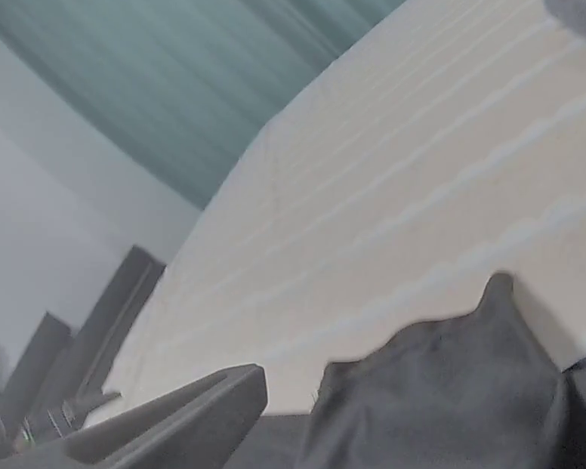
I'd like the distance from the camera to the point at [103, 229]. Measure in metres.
2.546 metres

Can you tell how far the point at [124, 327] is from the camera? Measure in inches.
92.0 inches

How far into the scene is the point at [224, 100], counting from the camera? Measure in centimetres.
206.3 centimetres

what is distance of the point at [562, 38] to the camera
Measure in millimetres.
243 millimetres

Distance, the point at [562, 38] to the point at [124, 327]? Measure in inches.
99.0 inches

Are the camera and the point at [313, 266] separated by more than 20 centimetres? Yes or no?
Yes

